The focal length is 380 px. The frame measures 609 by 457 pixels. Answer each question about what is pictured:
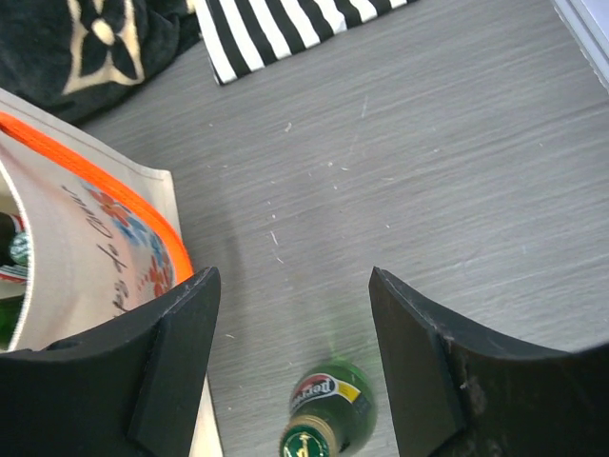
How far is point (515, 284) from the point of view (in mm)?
351

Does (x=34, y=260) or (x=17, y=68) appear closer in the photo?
(x=34, y=260)

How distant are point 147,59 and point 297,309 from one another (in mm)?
364

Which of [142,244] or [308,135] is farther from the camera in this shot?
[308,135]

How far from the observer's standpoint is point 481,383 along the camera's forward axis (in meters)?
0.060

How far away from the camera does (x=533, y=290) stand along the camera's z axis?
346 millimetres

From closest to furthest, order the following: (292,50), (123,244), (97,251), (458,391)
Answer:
(458,391), (97,251), (123,244), (292,50)

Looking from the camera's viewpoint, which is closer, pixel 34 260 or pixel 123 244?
pixel 34 260

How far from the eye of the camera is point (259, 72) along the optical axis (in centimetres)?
47.5

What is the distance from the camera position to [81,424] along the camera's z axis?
0.060 metres

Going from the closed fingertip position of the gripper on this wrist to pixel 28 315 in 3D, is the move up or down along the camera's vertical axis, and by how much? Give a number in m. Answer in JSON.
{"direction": "down", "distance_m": 0.020}

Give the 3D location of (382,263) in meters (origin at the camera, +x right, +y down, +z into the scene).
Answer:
(0.084, 0.031, 0.382)

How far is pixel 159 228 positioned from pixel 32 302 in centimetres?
11.5

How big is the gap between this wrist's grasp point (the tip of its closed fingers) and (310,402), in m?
0.115

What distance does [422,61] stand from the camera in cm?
43.4

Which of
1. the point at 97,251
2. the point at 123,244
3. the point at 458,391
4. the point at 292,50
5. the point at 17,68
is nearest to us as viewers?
the point at 458,391

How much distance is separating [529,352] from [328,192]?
353 mm

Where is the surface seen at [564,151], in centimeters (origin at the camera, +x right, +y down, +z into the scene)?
(26.9, -8.2, 37.4)

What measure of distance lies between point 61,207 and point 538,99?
44.9cm

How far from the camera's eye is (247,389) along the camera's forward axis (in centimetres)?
37.4

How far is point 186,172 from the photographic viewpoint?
457 millimetres

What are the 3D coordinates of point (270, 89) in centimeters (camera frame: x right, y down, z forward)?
(-3.6, -17.9, 46.5)

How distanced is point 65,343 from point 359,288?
0.324m

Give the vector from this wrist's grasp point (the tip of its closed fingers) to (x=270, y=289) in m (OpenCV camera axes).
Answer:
(-0.028, 0.043, 0.248)

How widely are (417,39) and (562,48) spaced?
155 millimetres

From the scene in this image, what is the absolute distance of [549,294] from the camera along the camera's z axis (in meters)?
0.343

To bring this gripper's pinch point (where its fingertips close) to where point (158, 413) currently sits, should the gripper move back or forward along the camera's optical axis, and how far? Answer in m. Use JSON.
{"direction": "back", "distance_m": 0.062}
